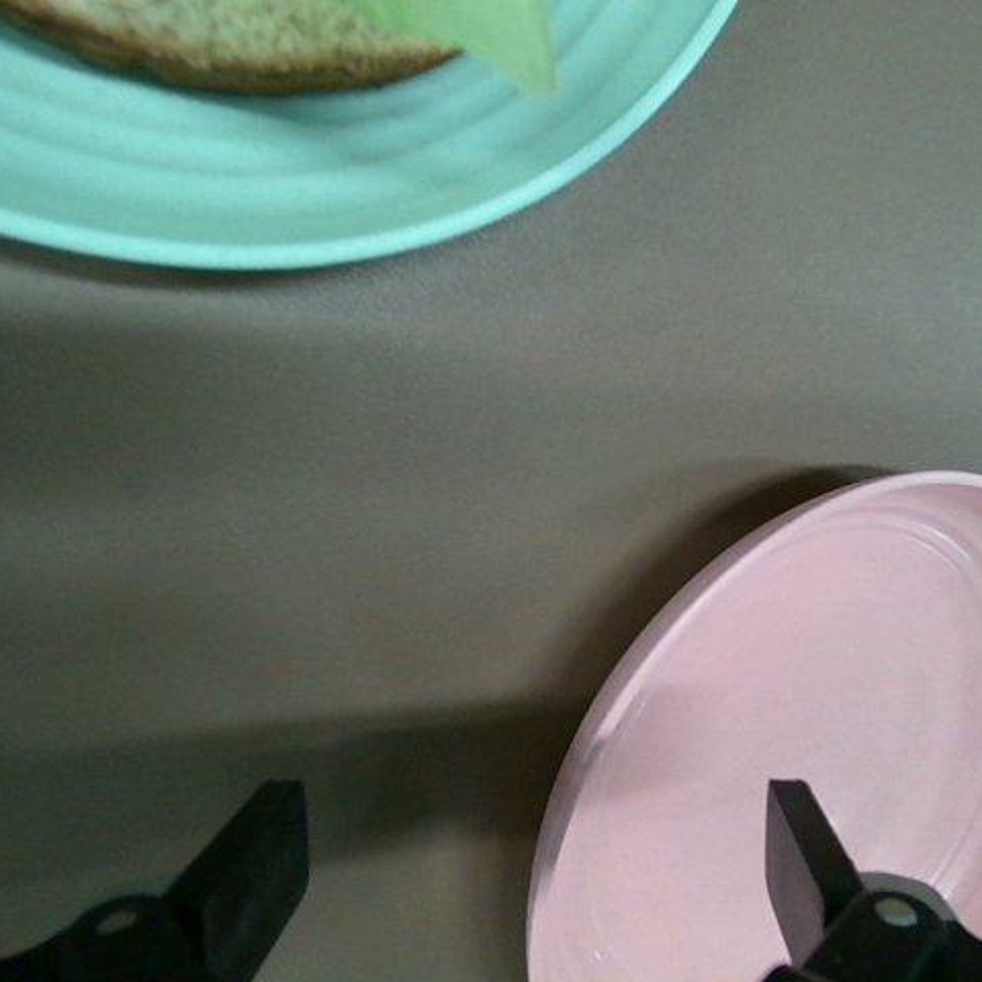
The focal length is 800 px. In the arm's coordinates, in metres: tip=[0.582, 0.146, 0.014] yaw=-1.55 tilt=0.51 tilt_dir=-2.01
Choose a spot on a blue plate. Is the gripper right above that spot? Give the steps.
Blue plate: at (56, 152)
Going straight down, the gripper lands at: (500, 744)
Error right in the image ~ -0.063 m
Error up in the image ~ 0.123 m
Image right, in the arm's axes = (cos(yaw), sin(yaw)) = (cos(-1.55), sin(-1.55)) = (0.021, -1.000)
Image up, in the arm's axes = (-sin(yaw), cos(yaw)) = (1.000, 0.021)
Move = error right * image right + error up * image up = -0.063 * (0.021, -1.000) + 0.123 * (1.000, 0.021) = (0.122, 0.066) m
New position = tip + move = (0.582, 0.146) + (0.122, 0.066) = (0.704, 0.212) m
Length of the move = sqrt(0.122**2 + 0.066**2) = 0.139 m
Lined up (within 0.02 m)? 0.139 >= 0.02, so no
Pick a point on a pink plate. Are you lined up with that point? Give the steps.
Pink plate: at (893, 649)
Going straight down, the gripper lands at: (500, 744)
Error right in the image ~ 0.122 m
Error up in the image ~ -0.005 m (measured parallel to the ground, though from here the point appears above the landing spot)
Image right, in the arm's axes = (cos(yaw), sin(yaw)) = (cos(-1.55), sin(-1.55)) = (0.021, -1.000)
Image up, in the arm's axes = (-sin(yaw), cos(yaw)) = (1.000, 0.021)
Move = error right * image right + error up * image up = 0.122 * (0.021, -1.000) + (-0.005) * (1.000, 0.021) = (-0.002, -0.122) m
New position = tip + move = (0.582, 0.146) + (-0.002, -0.122) = (0.580, 0.024) m
Length of the move = sqrt((-0.002)**2 + (-0.122)**2) = 0.122 m
Lined up (within 0.02 m)? 0.122 >= 0.02, so no
